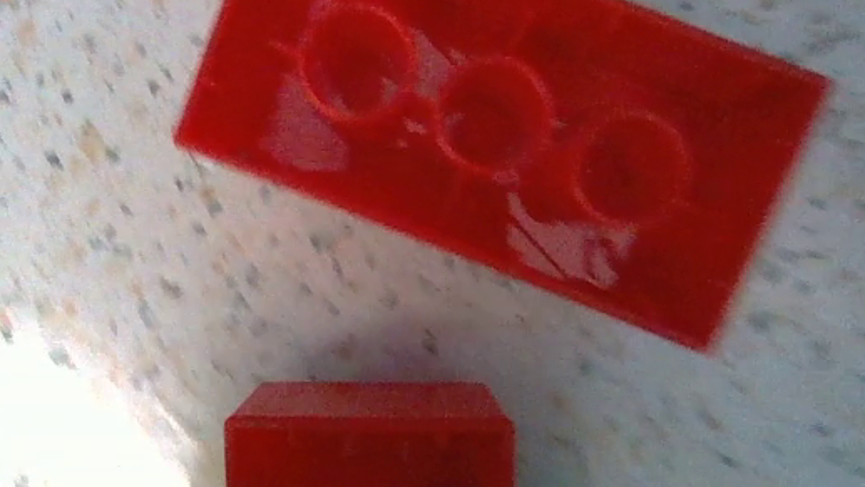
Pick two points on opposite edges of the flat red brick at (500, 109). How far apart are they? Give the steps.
Real span ≈ 6.3 cm
Edge pixels: (224, 0), (768, 216)
Span in the image = √((768 − 224)² + (216 − 0)²) = 585 px
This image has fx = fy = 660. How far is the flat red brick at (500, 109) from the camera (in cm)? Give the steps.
Distance from the camera = focal length × real span ÷ span in the image = 660 × 6.3 ÷ 585 = 7.1 cm
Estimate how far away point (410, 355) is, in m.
0.097
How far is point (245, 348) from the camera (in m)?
0.098
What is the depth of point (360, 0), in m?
0.071
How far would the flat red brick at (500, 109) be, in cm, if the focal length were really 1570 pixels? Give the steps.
Distance from the camera = focal length × real span ÷ span in the image = 1570 × 6.3 ÷ 585 = 16.9 cm
